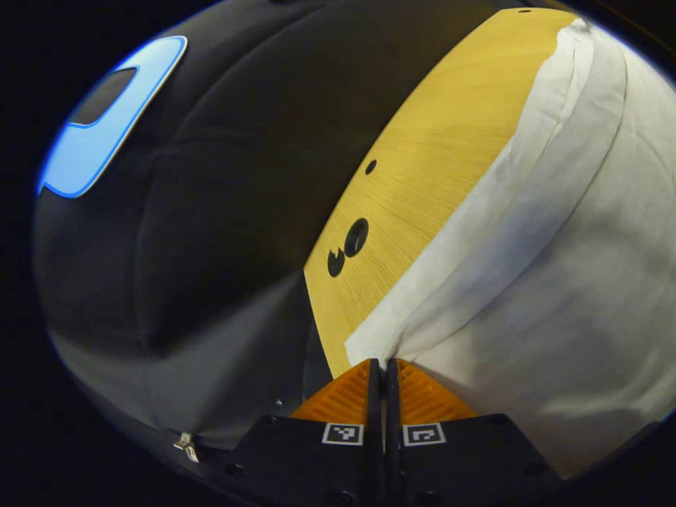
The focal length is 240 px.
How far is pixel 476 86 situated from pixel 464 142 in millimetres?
120

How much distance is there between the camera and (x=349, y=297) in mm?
267

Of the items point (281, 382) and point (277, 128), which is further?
point (281, 382)

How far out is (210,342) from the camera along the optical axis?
371 millimetres

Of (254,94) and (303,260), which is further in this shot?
(303,260)

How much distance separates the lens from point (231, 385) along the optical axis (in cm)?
37.2

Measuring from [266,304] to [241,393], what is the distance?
8.86 inches

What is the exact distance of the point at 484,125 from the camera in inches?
6.26

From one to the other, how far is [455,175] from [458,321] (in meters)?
0.140

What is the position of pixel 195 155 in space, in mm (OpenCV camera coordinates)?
(-196, -142, 248)

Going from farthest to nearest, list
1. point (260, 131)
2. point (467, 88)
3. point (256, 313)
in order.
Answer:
point (256, 313), point (260, 131), point (467, 88)

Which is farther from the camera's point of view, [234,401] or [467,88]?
[234,401]

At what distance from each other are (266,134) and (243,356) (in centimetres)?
42.4

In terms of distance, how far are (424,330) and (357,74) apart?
0.401 metres

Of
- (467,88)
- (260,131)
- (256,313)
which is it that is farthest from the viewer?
(256,313)

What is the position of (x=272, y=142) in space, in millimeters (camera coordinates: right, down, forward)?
(-99, -174, 292)

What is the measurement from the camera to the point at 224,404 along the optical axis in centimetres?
35.6

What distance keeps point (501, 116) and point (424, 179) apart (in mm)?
111

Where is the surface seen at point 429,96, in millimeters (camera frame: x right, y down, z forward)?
(127, -285, 276)

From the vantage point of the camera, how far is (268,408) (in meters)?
0.387

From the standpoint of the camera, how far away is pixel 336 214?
1.310ft

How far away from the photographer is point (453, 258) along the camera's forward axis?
143 mm

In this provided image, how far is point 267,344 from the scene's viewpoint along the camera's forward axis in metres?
0.416
